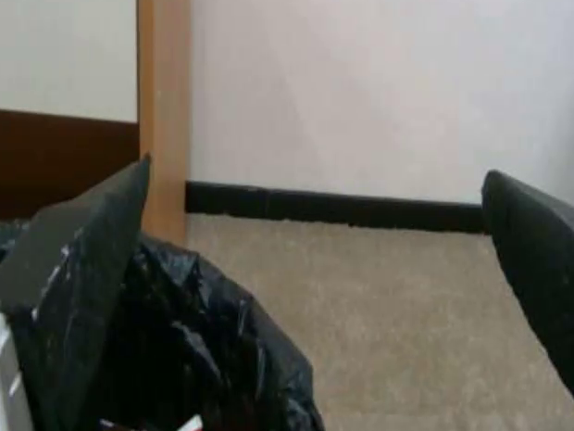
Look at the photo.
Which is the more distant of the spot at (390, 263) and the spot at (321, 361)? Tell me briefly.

The spot at (390, 263) sits farther back.

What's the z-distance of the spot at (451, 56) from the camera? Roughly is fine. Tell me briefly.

It's roughly 813 mm from the lens.

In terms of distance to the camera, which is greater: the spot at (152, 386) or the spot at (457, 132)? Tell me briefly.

Probably the spot at (457, 132).

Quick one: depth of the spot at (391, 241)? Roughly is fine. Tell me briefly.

Roughly 883 mm.

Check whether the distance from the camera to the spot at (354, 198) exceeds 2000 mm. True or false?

false

